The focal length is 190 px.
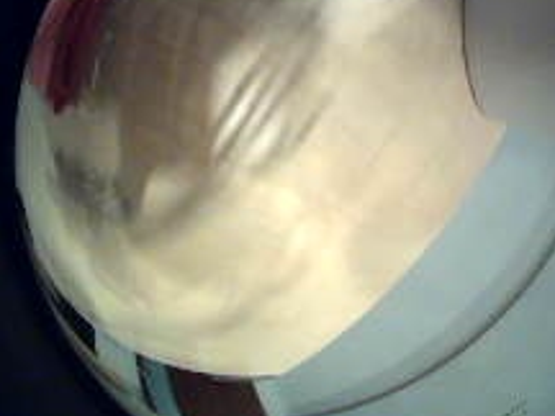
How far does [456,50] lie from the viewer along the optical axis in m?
0.055

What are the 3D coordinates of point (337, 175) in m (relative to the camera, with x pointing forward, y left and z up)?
(0.103, -0.032, 0.017)

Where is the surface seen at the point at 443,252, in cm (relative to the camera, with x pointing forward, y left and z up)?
(45.4, -47.6, -17.7)

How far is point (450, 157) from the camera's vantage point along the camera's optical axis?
0.107m

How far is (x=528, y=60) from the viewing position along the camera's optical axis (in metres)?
0.017

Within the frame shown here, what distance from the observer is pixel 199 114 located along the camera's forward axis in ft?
0.254

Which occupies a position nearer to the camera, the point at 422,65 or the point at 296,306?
the point at 422,65

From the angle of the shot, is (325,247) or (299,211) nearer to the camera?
(299,211)

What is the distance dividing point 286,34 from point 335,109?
0.040m

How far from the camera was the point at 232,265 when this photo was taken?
133mm

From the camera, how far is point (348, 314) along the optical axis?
22.3 cm

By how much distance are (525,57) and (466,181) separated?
5.53 inches

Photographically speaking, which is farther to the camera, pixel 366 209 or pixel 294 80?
pixel 366 209

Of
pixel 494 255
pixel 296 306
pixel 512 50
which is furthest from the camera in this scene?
pixel 494 255

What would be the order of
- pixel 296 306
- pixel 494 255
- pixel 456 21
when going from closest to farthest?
pixel 456 21, pixel 296 306, pixel 494 255

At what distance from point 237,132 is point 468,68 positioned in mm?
150

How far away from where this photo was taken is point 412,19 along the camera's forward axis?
4.9 cm

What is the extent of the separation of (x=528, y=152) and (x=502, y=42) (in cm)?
59.6

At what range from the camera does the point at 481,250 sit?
34.6 cm

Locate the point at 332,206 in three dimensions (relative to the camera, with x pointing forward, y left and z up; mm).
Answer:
(115, -32, 0)

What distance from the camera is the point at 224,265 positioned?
132mm

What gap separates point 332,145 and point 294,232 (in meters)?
0.058

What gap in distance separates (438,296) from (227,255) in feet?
2.091
